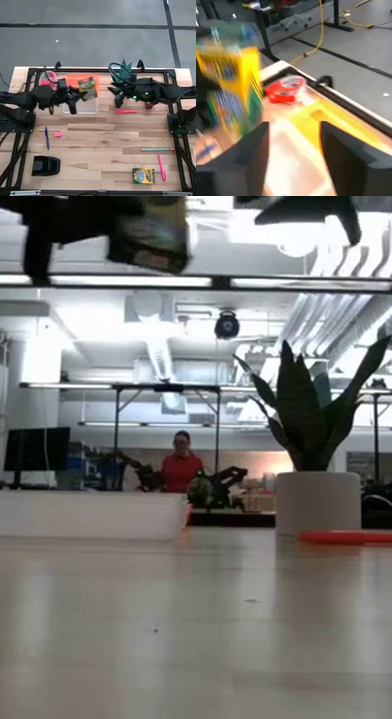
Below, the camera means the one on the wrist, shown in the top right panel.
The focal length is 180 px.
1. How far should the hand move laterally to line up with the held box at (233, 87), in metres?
left 0.065 metres
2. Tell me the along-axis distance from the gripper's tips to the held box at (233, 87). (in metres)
roughly 0.101 metres
